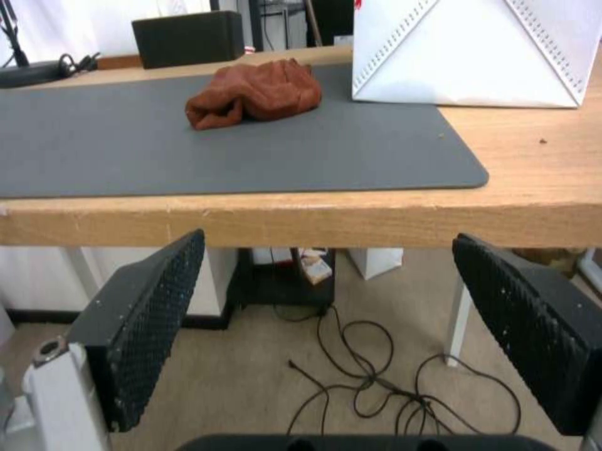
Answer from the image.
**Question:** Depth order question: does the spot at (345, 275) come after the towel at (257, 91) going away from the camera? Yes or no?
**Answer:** Yes

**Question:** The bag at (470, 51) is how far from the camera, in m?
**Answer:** About 0.276 m

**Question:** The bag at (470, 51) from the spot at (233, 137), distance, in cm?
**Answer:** About 22.3 cm

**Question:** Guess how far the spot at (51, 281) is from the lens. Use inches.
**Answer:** About 48.2 in

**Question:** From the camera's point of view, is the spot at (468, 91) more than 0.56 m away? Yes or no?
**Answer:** No

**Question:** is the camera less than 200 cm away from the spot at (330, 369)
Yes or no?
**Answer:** Yes

